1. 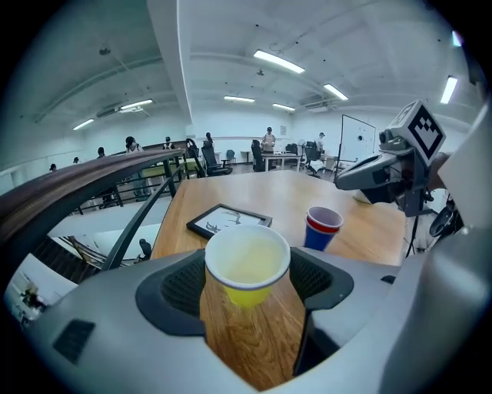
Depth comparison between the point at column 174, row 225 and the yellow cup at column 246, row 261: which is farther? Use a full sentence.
For the point at column 174, row 225 versus the yellow cup at column 246, row 261, the deeper object is the point at column 174, row 225.

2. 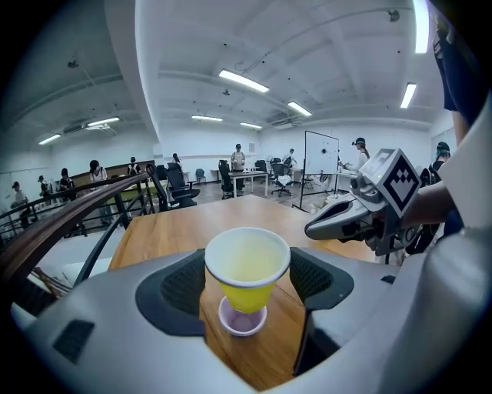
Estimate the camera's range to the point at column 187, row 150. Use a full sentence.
The point at column 187, row 150 has a depth from the camera of 4.80m.

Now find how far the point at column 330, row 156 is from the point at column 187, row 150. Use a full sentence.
As the crow flies, the point at column 187, row 150 to the point at column 330, row 156 is 5.42m.

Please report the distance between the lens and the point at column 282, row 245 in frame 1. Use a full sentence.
The camera depth at the point at column 282, row 245 in frame 1 is 0.09m.

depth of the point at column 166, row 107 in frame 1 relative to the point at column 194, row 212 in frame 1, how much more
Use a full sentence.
From the viewpoint, the point at column 166, row 107 in frame 1 is farther than the point at column 194, row 212 in frame 1 by approximately 3.27m.

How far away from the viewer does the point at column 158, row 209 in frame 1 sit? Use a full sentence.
The range from the camera to the point at column 158, row 209 in frame 1 is 2.29m.

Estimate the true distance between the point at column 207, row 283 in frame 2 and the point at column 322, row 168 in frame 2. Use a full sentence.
In the real scene, the point at column 207, row 283 in frame 2 and the point at column 322, row 168 in frame 2 are separated by 2.99m, point to point.

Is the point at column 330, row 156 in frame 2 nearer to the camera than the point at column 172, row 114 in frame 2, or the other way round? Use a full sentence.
The nearer to the camera, of the point at column 172, row 114 in frame 2 and the point at column 330, row 156 in frame 2, is the point at column 330, row 156 in frame 2.

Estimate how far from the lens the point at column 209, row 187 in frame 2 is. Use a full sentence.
The point at column 209, row 187 in frame 2 sits 5.05m from the camera.

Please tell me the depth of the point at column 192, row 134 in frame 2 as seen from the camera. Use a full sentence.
The camera is separated from the point at column 192, row 134 in frame 2 by 4.73m.

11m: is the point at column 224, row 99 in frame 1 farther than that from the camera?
No.

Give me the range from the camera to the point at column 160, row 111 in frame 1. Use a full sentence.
Measured from the camera, the point at column 160, row 111 in frame 1 is 3.61m away.

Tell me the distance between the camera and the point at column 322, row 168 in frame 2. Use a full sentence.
The camera depth at the point at column 322, row 168 in frame 2 is 2.42m.

